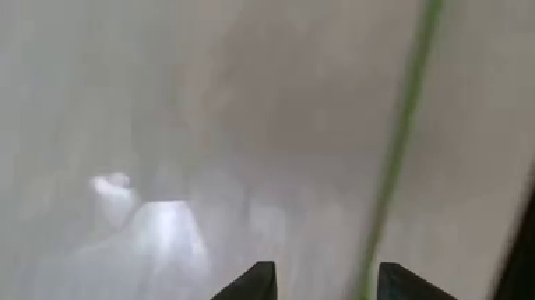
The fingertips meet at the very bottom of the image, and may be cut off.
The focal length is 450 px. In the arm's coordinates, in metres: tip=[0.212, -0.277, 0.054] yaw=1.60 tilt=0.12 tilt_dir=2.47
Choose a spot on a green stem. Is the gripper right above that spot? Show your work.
Green stem: at (384, 198)
Where the gripper would land: (304, 216)
Offset right in the picture ~ 0.030 m
Offset up in the picture ~ 0.006 m
Picture right, in the arm's axes = (cos(yaw), sin(yaw)) = (cos(1.60), sin(1.60)) = (-0.029, 1.000)
Picture up, in the arm's axes = (-sin(yaw), cos(yaw)) = (-1.000, -0.029)
Move = offset right * picture right + offset up * picture up = 0.030 * (-0.029, 1.000) + 0.006 * (-1.000, -0.029) = (-0.007, 0.030) m
Target = tip + move = (0.212, -0.277) + (-0.007, 0.030) = (0.205, -0.247) m
Length of the move = sqrt((-0.007)**2 + 0.030**2) = 0.031 m
Lined up (within 0.02 m)? 0.031 >= 0.02, so no
